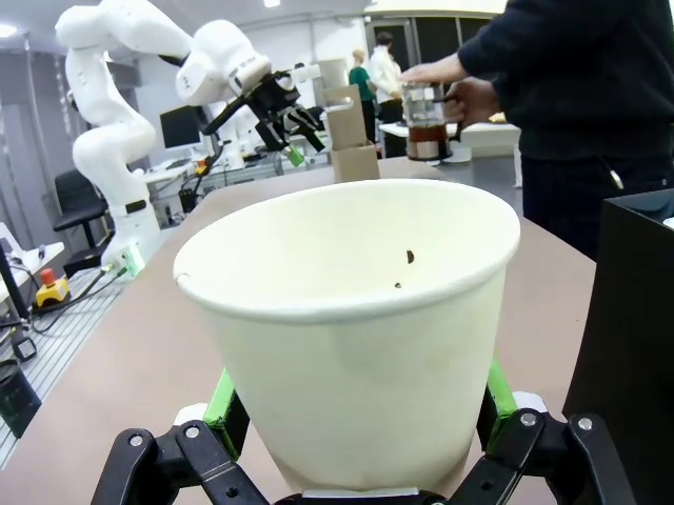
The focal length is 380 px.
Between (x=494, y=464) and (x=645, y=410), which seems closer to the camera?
(x=494, y=464)

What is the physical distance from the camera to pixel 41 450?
0.22 meters

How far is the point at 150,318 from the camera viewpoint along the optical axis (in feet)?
1.36

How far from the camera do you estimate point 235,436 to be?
10.3 cm

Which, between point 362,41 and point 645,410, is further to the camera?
point 362,41

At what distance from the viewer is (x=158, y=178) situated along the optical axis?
2.21m

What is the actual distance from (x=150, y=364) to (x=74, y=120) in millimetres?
4712

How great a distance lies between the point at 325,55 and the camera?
5.97 m

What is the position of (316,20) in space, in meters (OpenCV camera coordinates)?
(-0.363, -4.146, 5.717)

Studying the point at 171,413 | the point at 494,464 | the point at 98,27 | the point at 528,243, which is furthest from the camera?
the point at 98,27

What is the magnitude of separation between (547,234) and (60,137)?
4573mm

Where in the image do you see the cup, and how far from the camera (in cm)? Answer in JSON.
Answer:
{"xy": [358, 327], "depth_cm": 6.4}

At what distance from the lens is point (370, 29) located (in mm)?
5833

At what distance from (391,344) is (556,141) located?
58.4 centimetres

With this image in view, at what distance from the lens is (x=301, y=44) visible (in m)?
5.87

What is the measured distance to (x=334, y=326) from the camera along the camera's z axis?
6.4 cm

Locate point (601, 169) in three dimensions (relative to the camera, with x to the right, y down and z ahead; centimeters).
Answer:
(38.6, -13.3, 45.6)

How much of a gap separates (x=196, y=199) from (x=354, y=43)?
5.08m
